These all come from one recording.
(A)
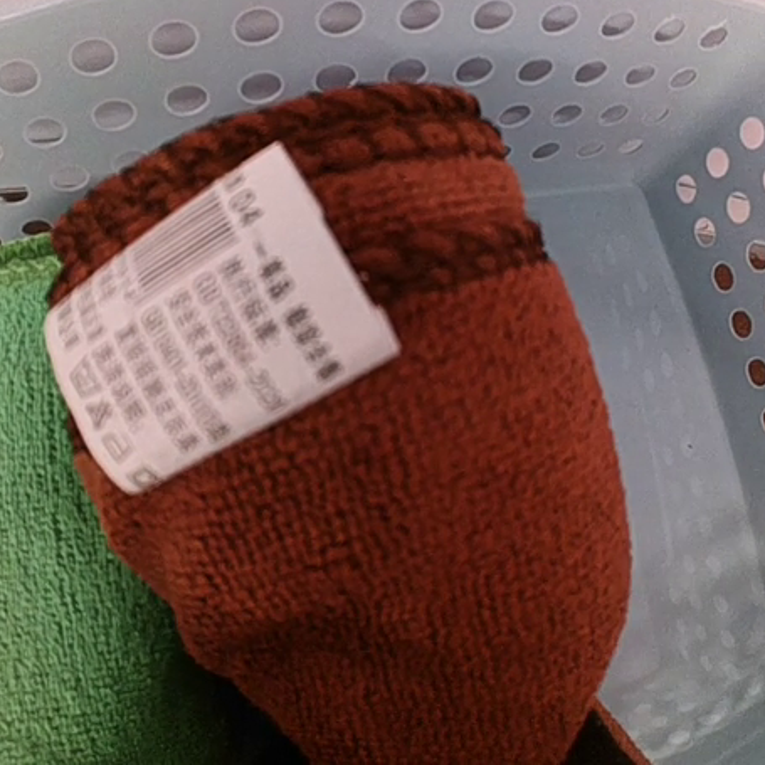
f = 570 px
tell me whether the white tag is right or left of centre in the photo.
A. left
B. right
A.
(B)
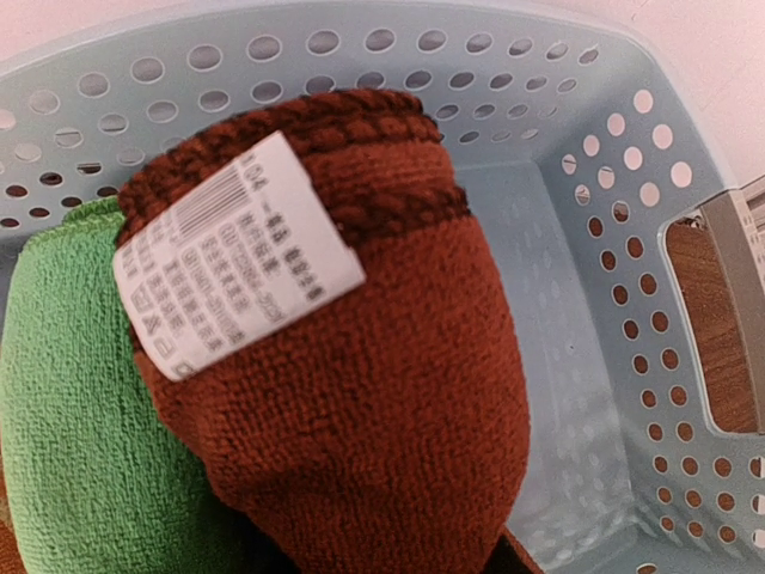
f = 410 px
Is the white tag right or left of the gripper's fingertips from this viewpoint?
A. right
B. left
B.
